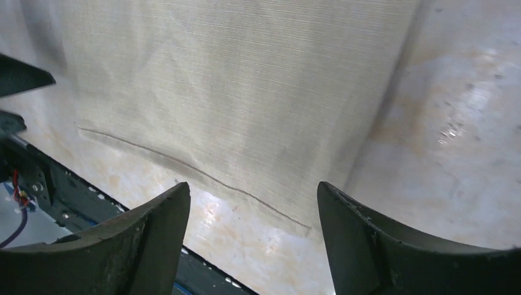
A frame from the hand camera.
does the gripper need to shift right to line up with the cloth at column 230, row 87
no
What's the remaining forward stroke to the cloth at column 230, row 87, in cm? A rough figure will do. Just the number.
7
